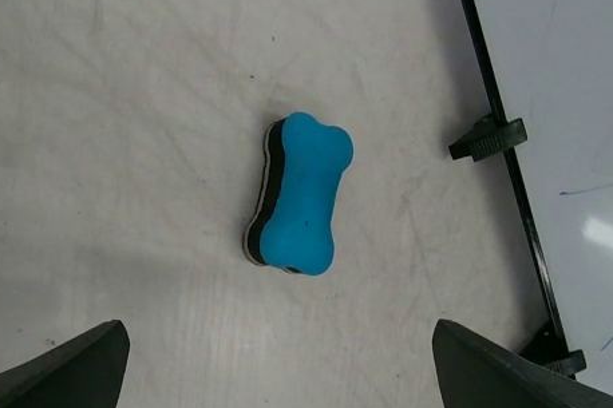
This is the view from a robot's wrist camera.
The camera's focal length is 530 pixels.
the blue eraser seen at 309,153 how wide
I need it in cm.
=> Approximately 3.4 cm
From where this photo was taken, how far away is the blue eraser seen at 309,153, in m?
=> Approximately 0.235 m
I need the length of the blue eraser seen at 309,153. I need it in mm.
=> Approximately 69 mm
